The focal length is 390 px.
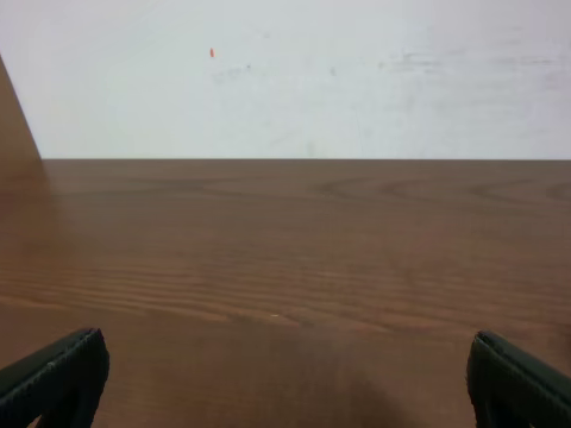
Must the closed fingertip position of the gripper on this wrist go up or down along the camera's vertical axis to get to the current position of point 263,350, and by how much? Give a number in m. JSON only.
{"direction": "down", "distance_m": 0.073}

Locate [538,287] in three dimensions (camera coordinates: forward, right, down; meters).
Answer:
(0.346, 0.228, 0.066)

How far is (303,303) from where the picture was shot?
0.345 m

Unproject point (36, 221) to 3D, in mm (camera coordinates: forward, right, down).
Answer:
(500, -326, 10)

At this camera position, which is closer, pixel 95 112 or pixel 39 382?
pixel 39 382

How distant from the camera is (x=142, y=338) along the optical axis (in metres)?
0.321

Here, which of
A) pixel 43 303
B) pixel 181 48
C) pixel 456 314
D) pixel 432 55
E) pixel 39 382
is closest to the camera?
pixel 39 382

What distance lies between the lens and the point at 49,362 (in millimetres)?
75

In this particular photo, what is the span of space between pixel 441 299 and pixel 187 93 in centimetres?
46.0

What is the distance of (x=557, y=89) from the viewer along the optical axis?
1.664 ft

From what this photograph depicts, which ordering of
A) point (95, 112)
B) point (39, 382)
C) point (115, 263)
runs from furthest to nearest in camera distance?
1. point (95, 112)
2. point (115, 263)
3. point (39, 382)

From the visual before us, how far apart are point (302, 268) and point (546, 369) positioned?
1.039ft

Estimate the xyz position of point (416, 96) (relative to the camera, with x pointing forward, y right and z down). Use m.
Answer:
(0.536, 0.182, -0.163)

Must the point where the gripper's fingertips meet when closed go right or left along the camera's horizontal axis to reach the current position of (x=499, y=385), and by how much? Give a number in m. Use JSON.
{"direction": "right", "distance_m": 0.046}

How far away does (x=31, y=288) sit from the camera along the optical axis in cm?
38.4

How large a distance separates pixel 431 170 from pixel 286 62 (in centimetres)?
25.8

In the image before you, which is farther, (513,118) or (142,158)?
(142,158)

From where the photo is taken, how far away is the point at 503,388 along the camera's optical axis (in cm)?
7.8

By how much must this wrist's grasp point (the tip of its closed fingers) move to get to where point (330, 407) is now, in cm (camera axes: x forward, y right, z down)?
(16.5, 3.2, 9.7)

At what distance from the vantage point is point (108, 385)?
28.3cm

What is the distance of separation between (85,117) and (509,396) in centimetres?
70.4

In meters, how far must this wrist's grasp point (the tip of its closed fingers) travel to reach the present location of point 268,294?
0.266

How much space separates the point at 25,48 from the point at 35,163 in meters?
0.192

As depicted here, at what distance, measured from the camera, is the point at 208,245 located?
42.9cm

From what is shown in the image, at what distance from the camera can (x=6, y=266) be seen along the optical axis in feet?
1.365

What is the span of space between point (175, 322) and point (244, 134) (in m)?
0.352
